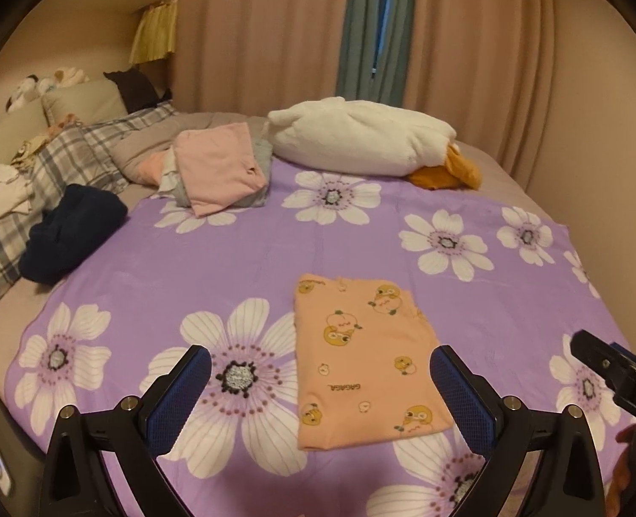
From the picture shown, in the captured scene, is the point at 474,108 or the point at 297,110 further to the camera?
the point at 474,108

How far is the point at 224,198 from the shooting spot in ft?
1.869

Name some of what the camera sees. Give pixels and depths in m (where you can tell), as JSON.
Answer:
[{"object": "navy garment", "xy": [69, 231]}, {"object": "folded peach garment", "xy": [366, 363], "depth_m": 0.289}, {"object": "purple flowered sheet", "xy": [239, 261], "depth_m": 0.432}, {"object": "white plush duck", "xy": [357, 138], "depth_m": 0.581}]

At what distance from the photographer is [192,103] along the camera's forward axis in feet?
4.027

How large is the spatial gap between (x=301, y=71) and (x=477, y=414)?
58.20 inches

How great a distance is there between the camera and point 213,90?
3.892 ft

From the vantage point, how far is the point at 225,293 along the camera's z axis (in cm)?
37.0

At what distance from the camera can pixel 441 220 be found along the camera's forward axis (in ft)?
1.980

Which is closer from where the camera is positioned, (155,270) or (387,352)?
(387,352)

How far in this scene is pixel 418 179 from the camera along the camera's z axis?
643 millimetres

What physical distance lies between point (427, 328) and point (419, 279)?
0.361 ft

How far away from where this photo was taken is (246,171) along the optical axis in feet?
1.912

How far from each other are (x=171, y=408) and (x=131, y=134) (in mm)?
1039

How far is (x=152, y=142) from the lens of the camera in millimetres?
735

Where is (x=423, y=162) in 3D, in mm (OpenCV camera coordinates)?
(266, -247, 604)

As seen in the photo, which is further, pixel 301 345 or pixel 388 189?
pixel 388 189

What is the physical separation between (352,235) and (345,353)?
0.909 feet

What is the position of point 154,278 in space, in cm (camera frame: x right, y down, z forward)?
(-27.6, 3.0, 38.1)
